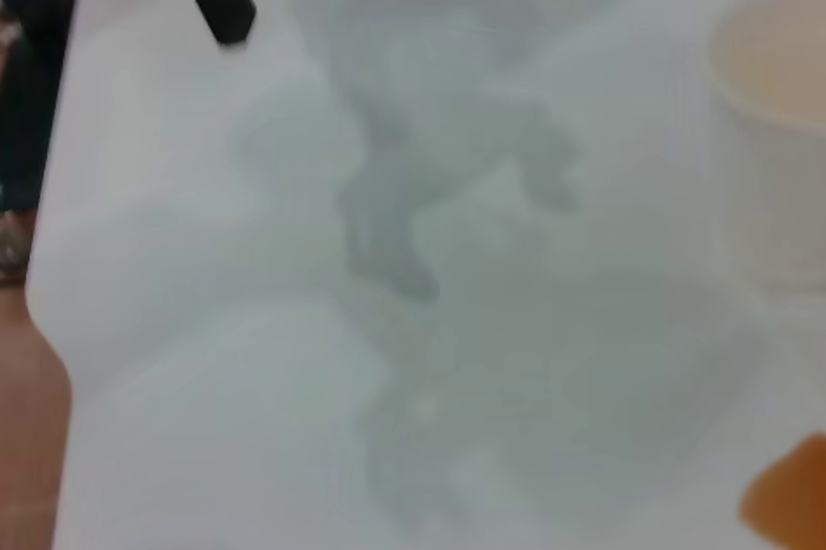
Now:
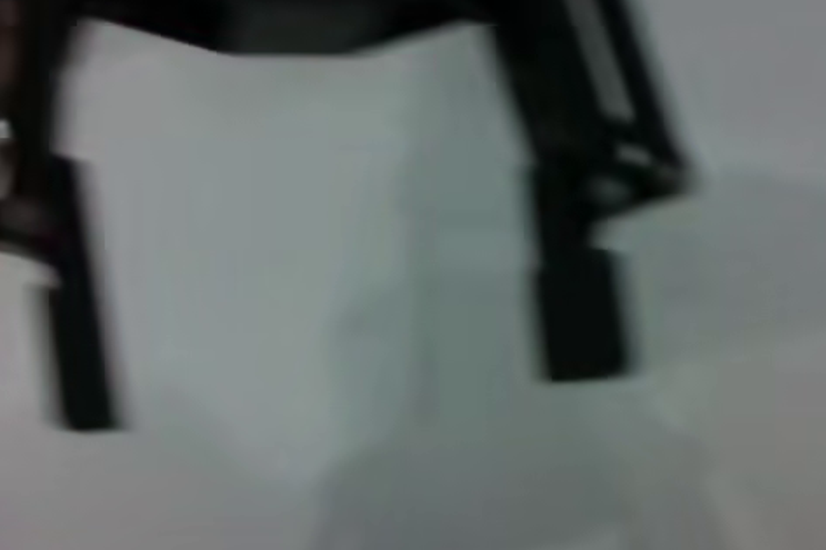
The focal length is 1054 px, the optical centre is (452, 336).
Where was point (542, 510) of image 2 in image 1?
[465, 251]
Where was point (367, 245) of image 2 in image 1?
[310, 129]
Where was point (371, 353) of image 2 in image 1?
[330, 192]
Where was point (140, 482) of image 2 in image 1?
[201, 301]
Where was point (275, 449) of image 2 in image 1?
[283, 262]
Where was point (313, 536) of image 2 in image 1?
[322, 302]
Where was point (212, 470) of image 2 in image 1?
[246, 283]
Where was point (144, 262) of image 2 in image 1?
[161, 178]
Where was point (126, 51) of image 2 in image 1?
[105, 51]
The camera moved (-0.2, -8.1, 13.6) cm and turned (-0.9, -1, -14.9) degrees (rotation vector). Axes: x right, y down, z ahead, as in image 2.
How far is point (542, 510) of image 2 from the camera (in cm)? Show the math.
Same point in image 1: (465, 251)
Lens distortion: small
Corrected for the turn = (465, 251) rotated by (0.9, 1, 14.9) degrees = (507, 243)
Parallax in y = 243 - 510 = -267 px
Pixels from centre = 243 - 336 = -93 px
Depth = (focal length * move down - pixels from centre * move ahead) / parallax = (1054 * (-8.1) - (-93) * 13.6) / (-267) = (-8537.4 - (-1264.8)) / (-267) = -7272.6 / (-267) = 27.2 cm
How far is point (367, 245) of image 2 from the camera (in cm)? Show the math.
Same point in image 1: (310, 129)
Lens distortion: small
Corrected for the turn = (310, 129) rotated by (0.9, 1, 14.9) degrees = (388, 85)
Parallax in y = 85 - 245 = -160 px
Pixels from centre = 85 - 336 = -251 px
Depth = (focal length * move down - pixels from centre * move ahead) / parallax = (1054 * (-8.1) - (-251) * 13.6) / (-160) = (-8537.4 - (-3413.6)) / (-160) = -5123.8 / (-160) = 32.0 cm
